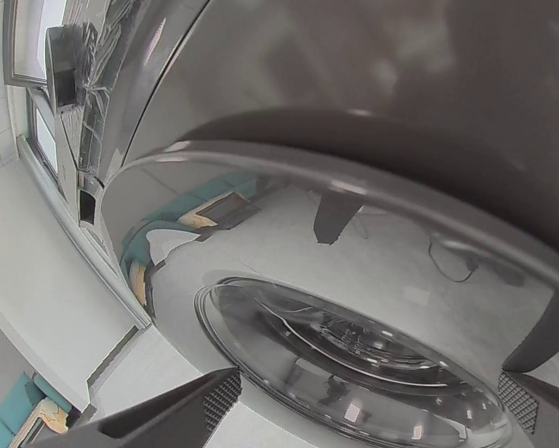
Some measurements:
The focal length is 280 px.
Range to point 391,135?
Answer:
Point 391,135 sits about 0.077 m away.
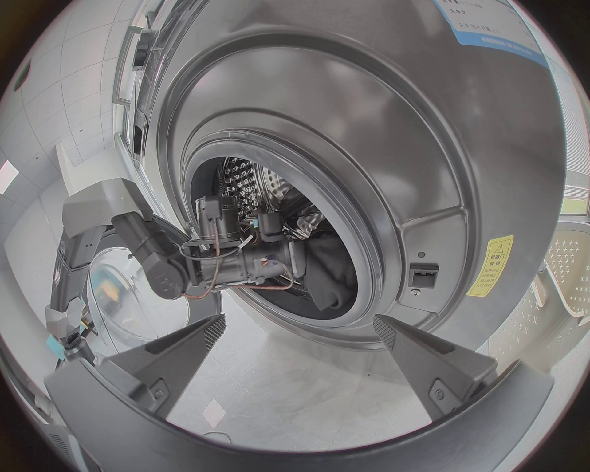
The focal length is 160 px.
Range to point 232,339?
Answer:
Point 232,339 sits about 0.656 m away.
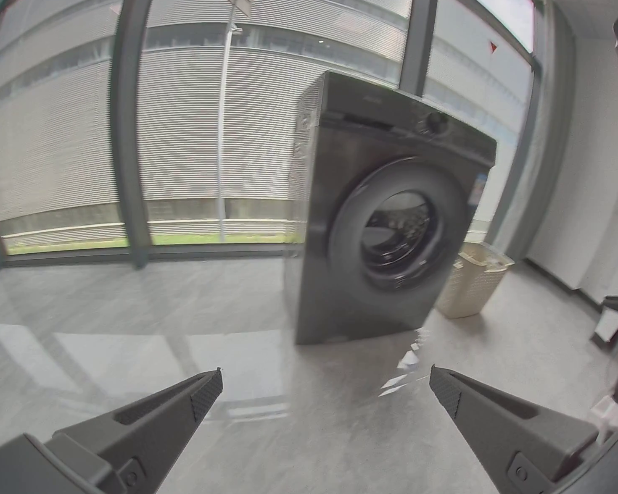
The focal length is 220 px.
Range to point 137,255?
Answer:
Point 137,255 sits about 1.042 m away.
